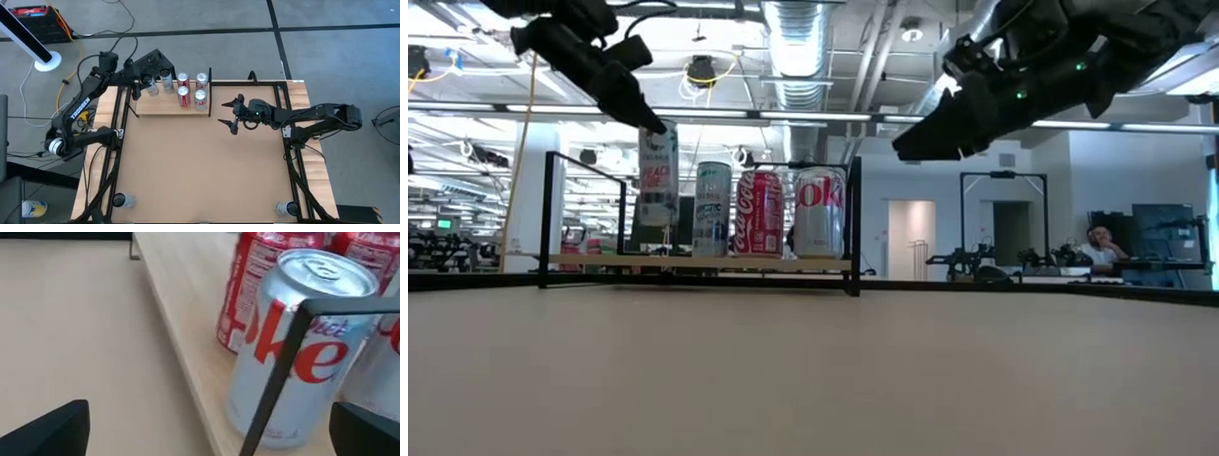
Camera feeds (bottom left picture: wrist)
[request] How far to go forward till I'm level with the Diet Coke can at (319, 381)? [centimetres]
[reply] about 9.6 cm
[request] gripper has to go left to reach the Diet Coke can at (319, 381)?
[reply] no
